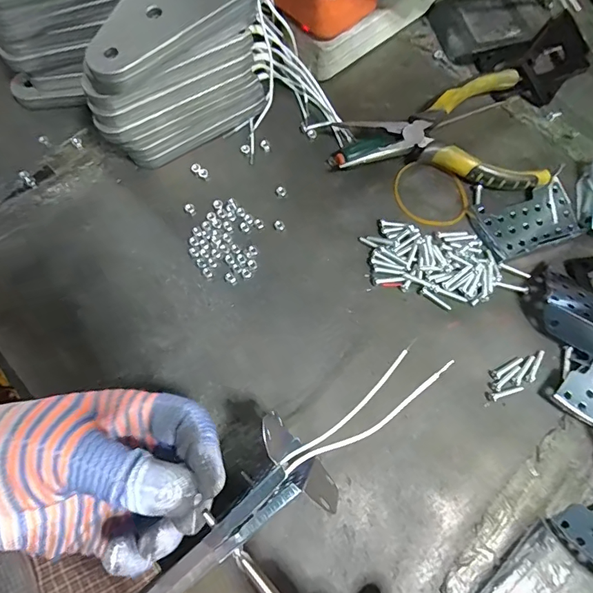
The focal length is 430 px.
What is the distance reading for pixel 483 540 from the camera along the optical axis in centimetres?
24.3

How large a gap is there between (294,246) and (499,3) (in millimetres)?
285

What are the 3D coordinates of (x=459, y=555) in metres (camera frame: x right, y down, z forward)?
(0.091, 0.145, 0.241)

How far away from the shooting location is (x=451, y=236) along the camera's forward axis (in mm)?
303

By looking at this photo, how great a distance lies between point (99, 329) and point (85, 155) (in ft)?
0.452

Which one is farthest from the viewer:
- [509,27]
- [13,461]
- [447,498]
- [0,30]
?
[509,27]

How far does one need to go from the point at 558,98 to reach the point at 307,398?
313 millimetres

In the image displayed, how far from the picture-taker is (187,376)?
0.271m

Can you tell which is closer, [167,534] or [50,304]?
[167,534]

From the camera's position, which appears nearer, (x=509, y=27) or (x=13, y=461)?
(x=13, y=461)

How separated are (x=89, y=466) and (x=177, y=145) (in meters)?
0.226

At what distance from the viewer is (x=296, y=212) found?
1.021 feet

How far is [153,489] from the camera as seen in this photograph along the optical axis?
7.09 inches

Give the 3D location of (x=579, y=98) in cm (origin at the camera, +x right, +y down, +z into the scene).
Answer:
(23.0, -16.1, 35.0)

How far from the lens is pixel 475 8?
366mm

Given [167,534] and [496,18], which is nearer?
[167,534]

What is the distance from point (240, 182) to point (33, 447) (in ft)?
0.706

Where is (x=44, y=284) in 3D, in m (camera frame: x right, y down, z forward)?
(-0.170, -0.008, 0.291)

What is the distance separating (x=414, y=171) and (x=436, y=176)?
1.6 cm

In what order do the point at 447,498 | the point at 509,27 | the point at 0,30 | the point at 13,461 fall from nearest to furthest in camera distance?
1. the point at 13,461
2. the point at 447,498
3. the point at 0,30
4. the point at 509,27

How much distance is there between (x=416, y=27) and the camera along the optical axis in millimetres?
372

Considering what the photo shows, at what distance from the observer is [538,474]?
0.255 meters

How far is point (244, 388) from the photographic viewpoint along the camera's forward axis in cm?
26.9
